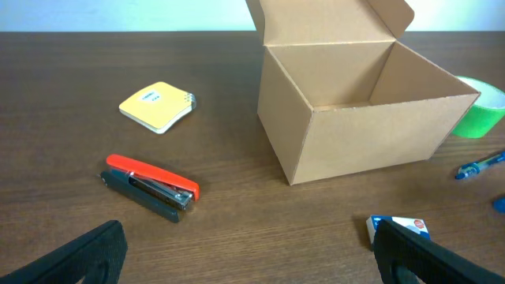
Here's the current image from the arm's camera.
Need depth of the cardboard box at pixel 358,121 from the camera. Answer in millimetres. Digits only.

239

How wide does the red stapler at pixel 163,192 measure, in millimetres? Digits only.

39

